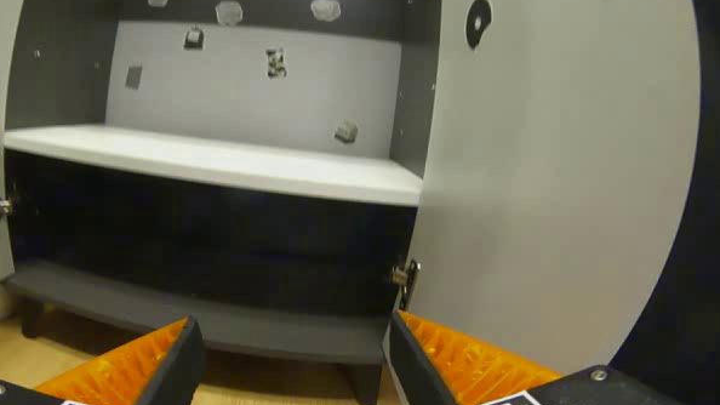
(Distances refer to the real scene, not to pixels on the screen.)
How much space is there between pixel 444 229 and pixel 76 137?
43.4 cm

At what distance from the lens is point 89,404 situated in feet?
0.244

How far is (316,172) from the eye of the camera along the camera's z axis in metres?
0.424

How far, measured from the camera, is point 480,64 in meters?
0.259

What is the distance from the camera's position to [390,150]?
0.656 metres

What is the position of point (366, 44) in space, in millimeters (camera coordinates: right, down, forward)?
(19, -301, 606)

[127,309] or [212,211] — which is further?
[212,211]

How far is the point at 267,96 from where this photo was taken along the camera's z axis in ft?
1.999

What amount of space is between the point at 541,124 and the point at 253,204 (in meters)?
0.518

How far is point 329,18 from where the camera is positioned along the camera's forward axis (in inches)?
23.09

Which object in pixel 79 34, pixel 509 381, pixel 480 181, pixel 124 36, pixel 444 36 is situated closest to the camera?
pixel 509 381

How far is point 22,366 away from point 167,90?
56.9 centimetres

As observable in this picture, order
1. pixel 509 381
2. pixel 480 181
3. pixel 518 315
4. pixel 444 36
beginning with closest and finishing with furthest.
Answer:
1. pixel 509 381
2. pixel 518 315
3. pixel 480 181
4. pixel 444 36

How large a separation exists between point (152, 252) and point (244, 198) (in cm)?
18.4

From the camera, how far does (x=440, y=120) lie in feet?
1.107

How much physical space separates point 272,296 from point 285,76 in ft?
1.305

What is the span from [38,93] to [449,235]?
20.67 inches

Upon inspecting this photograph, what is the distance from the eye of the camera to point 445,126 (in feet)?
1.075

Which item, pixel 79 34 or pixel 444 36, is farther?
pixel 79 34

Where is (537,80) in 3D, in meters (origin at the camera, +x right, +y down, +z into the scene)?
(0.101, -0.070, 0.188)

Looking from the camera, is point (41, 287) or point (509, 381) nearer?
point (509, 381)

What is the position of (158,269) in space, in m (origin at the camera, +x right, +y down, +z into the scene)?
(-0.275, 0.118, 0.484)

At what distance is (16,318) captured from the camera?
1.285 ft
